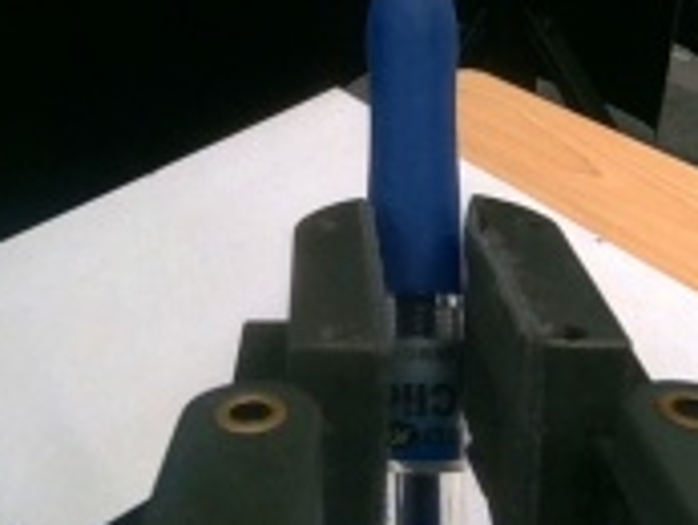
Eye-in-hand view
Q1. The spot at (441, 333) is how far from the camera (cm)? Digits only.
A1. 9.1

Q2. What's the camera depth reading for the spot at (631, 50) (cm)? Digits only.
A2. 131.6

Q3. Estimate how far from the lens the spot at (401, 187) is. (in cm) Digits only.
A3. 9.2

Q4. how far is the spot at (631, 50) from the spot at (441, 333) in real life
(in cm) Digits only.
A4. 133.5

Q5. quick q: the spot at (231, 276) under 58 cm from the cam?
A5. Yes.

Q6. Let me know the depth of the spot at (102, 203). (in cm) Digits only.
A6. 45.0

Q7. Camera-to-spot at (574, 38) range (cm)? Digits only.
A7. 138.5

Q8. Work out how far the spot at (651, 361) is from the camera's viewpoint. (in cm) Digits only.
A8. 33.0

